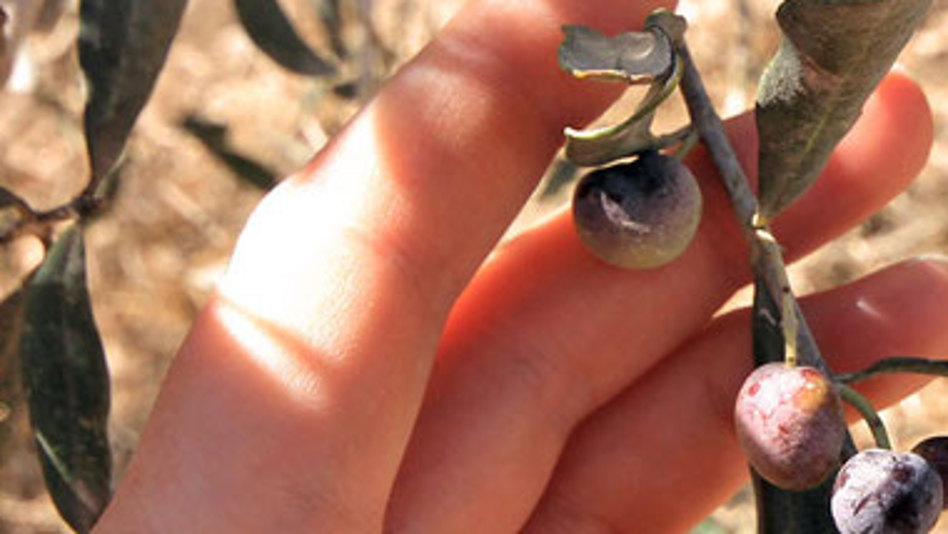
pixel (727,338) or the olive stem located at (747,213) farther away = Pixel (727,338).
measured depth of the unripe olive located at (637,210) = 21.4 cm.
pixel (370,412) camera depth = 24.3 cm.
